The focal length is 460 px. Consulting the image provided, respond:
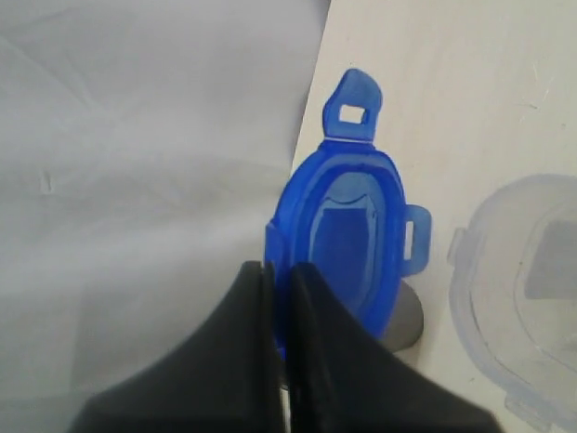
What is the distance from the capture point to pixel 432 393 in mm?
65

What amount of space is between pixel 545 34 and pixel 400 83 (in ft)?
0.418

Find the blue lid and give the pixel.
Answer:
(348, 230)

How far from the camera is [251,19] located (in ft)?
1.549

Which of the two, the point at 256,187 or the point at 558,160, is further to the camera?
the point at 256,187

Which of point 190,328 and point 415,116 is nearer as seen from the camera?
point 415,116

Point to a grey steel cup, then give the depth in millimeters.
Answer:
(406, 320), 368 millimeters

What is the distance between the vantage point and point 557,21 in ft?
1.005

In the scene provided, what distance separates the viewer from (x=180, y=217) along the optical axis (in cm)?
50.6

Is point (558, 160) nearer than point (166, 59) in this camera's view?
Yes

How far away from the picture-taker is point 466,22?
1.191 feet

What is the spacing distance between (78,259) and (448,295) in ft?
1.152

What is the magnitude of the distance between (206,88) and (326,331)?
0.427 m

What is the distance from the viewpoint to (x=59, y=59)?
0.397 meters

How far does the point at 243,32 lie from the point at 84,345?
0.370 meters

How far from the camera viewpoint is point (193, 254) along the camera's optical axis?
0.530m

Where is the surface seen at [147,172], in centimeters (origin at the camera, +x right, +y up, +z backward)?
(-14.5, 4.6, -47.0)

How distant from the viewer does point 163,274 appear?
20.38 inches

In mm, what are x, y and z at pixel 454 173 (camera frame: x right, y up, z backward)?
(134, 35, -369)
